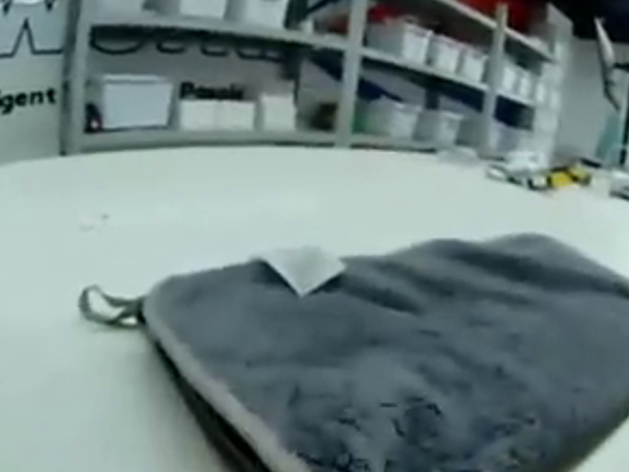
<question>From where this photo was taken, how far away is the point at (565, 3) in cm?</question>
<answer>The camera depth at the point at (565, 3) is 438.6 cm.</answer>
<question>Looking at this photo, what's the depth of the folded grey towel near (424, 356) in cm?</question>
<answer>From the lens, the folded grey towel near (424, 356) is about 18.0 cm away.</answer>
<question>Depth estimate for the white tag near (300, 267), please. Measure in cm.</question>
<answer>The camera sees the white tag near (300, 267) at a depth of 24.8 cm.</answer>
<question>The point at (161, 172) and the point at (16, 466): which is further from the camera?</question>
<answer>Checking the point at (161, 172) against the point at (16, 466), the farther from the camera turns out to be the point at (161, 172).</answer>
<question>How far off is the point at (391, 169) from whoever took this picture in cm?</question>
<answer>The camera depth at the point at (391, 169) is 102.6 cm.</answer>
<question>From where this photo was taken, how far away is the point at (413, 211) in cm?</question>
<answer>The estimated depth of the point at (413, 211) from the camera is 59.7 cm.</answer>
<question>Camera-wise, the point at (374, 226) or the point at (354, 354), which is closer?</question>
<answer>Measured from the camera, the closer of the point at (374, 226) and the point at (354, 354) is the point at (354, 354).</answer>
